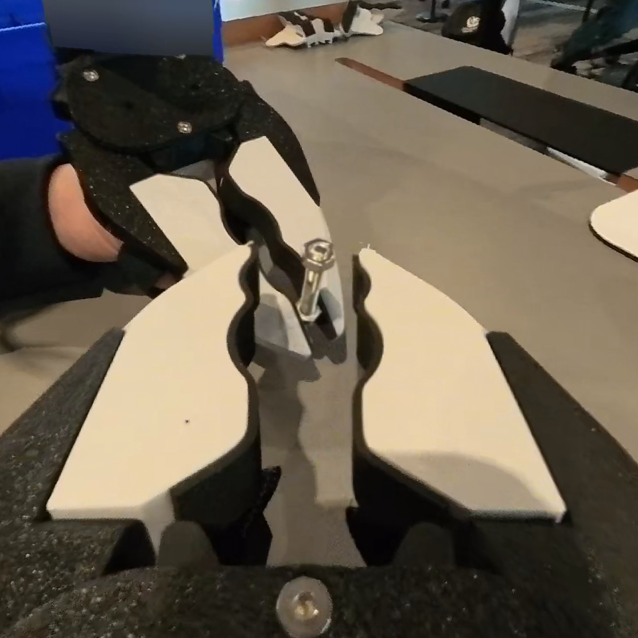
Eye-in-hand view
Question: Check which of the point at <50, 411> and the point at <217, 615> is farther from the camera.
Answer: point at <50, 411>

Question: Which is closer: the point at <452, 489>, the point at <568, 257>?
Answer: point at <452, 489>

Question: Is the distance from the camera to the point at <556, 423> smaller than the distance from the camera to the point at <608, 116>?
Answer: Yes

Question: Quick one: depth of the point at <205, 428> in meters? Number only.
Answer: 0.074

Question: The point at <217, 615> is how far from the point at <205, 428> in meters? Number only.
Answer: 0.029

